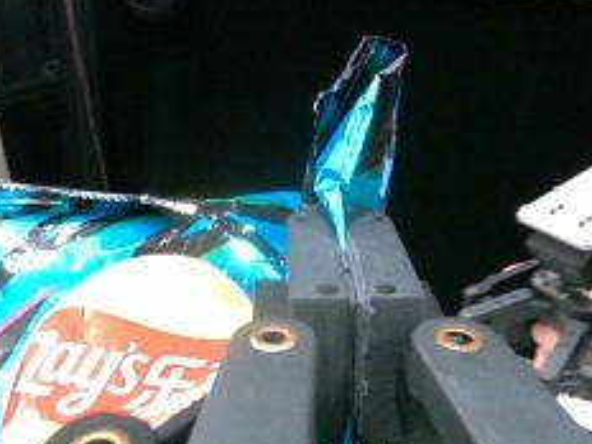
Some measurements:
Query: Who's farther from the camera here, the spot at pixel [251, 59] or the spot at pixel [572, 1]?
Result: The spot at pixel [251, 59].
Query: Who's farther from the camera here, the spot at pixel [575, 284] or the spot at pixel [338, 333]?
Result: The spot at pixel [575, 284].
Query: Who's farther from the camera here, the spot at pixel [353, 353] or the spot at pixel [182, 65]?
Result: The spot at pixel [182, 65].
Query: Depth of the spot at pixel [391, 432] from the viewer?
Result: 8.5cm.
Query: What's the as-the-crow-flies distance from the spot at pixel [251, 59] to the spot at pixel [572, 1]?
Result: 69.6cm.
